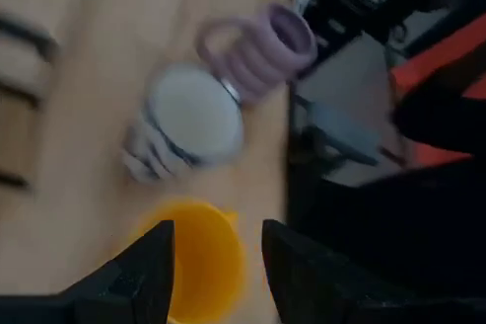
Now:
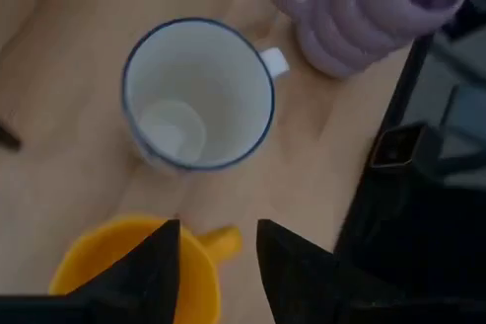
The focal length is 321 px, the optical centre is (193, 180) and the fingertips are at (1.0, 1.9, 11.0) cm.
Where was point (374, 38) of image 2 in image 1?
[269, 73]
